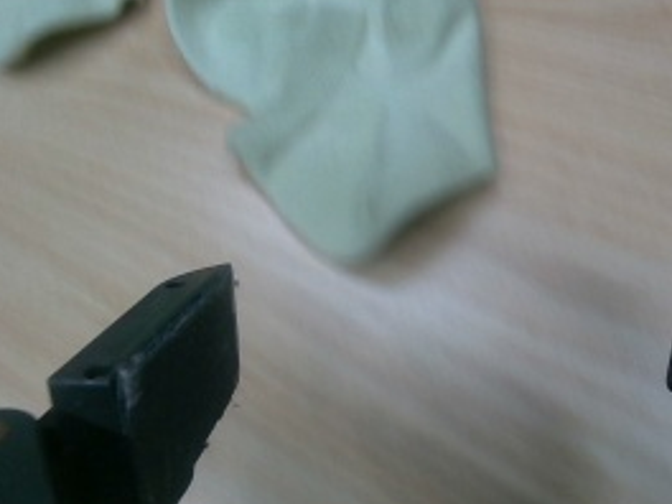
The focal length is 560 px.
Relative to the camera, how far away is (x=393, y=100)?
18.0 centimetres

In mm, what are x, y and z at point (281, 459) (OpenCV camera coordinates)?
(-12, 49, 130)

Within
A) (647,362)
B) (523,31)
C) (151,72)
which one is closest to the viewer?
(647,362)

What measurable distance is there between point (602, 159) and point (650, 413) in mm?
74

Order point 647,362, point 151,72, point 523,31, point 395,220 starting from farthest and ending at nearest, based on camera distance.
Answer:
1. point 151,72
2. point 523,31
3. point 395,220
4. point 647,362

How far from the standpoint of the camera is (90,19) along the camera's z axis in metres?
0.220

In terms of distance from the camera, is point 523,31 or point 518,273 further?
point 523,31

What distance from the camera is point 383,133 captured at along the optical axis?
6.86 inches

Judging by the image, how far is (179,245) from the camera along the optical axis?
0.547 feet

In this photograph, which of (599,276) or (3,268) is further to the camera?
(3,268)

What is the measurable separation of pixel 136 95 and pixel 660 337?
18.3 cm

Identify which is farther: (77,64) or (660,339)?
(77,64)

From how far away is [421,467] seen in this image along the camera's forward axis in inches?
4.84

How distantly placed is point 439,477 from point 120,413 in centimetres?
8.0

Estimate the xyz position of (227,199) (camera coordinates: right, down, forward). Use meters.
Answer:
(-0.032, -0.016, 0.172)

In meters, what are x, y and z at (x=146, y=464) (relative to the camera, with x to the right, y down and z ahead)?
(-0.023, 0.026, 0.069)

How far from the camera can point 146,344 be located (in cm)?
7.1

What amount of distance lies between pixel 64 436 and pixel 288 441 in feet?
0.240

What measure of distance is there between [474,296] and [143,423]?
9.4 cm

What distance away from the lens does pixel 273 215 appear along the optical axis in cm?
16.6

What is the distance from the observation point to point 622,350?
12.6 cm

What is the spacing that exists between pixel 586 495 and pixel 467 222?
2.95 inches

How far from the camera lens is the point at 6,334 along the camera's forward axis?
0.533 ft
